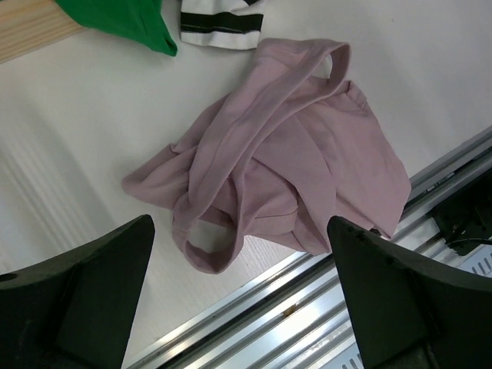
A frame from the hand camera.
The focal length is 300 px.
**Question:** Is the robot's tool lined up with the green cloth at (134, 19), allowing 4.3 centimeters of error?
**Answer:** nope

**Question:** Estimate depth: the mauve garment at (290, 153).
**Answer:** approx. 28.6 centimeters

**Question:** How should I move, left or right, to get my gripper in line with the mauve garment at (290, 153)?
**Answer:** right

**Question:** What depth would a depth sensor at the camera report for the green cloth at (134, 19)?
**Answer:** approx. 26.0 centimeters

